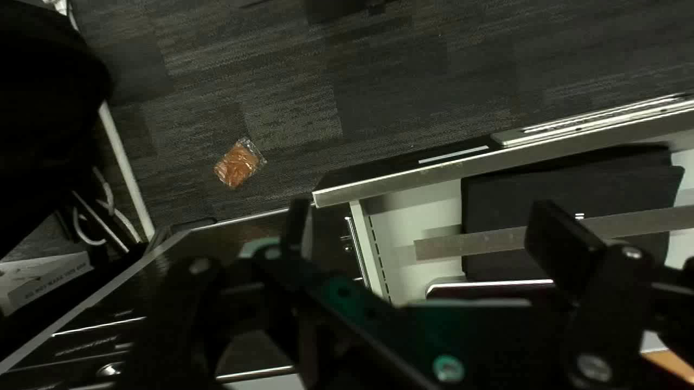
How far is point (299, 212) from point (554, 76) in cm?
123.2

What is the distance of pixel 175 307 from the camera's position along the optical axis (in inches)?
3.55

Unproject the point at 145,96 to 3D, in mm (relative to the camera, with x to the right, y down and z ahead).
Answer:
(-669, -329, 1314)

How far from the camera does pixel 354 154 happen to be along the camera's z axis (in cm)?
127.8

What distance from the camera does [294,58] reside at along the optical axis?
122.8 cm

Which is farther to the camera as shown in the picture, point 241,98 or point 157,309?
point 241,98

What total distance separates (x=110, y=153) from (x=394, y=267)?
1.274 meters

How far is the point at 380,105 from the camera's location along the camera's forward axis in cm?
123.2

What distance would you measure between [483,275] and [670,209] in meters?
0.201

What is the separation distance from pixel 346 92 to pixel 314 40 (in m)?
0.183

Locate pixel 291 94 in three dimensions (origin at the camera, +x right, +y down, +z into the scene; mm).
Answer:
(-179, -321, 1256)

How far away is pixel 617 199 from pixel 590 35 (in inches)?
36.32

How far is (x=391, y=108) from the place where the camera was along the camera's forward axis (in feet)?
4.034

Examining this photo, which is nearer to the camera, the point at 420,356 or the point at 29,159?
the point at 420,356

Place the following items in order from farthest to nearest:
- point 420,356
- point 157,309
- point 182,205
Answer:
point 182,205
point 157,309
point 420,356

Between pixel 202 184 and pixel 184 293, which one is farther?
pixel 202 184

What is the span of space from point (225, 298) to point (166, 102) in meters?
1.373

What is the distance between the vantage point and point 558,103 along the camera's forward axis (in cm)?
116.6

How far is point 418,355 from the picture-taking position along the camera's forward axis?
0.070 meters

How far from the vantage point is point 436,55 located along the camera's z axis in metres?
1.178

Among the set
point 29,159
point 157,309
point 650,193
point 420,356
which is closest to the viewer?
point 420,356

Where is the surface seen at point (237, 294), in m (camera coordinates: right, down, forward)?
(-0.031, 0.027, 0.110)

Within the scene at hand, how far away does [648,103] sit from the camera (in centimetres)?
39.3
